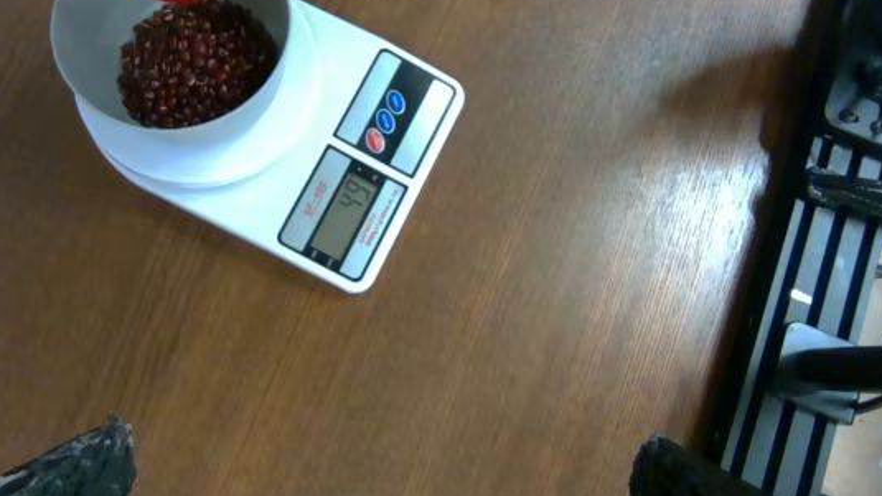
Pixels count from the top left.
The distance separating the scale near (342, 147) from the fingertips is 25.9 centimeters.
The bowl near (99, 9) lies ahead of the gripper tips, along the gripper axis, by 25.2 centimeters.
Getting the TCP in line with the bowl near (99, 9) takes 15.9 centimeters left and 7.4 centimeters up.
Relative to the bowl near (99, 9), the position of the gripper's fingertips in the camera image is lower.
